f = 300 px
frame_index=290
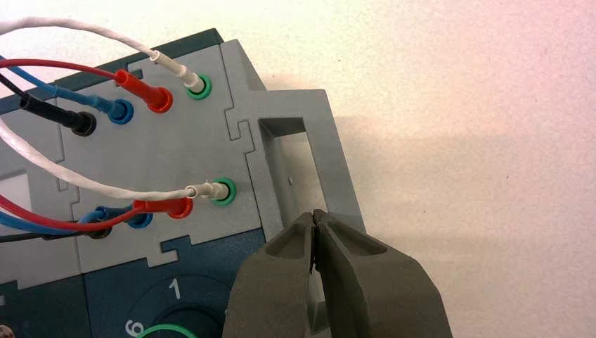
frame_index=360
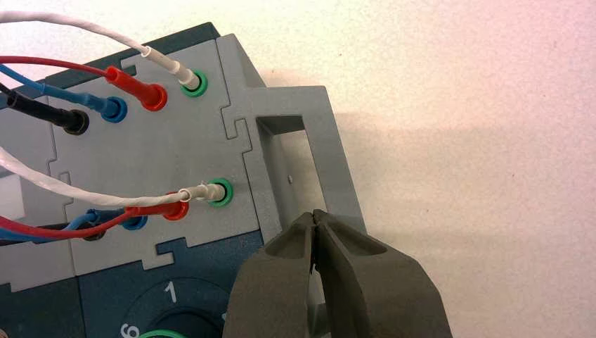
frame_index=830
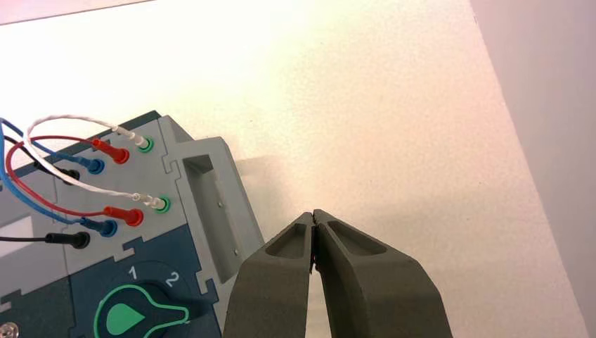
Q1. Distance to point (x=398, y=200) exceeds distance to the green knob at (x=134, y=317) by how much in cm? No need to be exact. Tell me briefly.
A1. Around 11 cm deeper.

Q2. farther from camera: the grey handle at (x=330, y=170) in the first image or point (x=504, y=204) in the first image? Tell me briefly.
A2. Point (x=504, y=204) in the first image.

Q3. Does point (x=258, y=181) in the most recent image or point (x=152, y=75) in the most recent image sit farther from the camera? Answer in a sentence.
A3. The more distant is point (x=152, y=75) in the most recent image.

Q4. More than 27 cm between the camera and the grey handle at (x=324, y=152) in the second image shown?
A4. No.

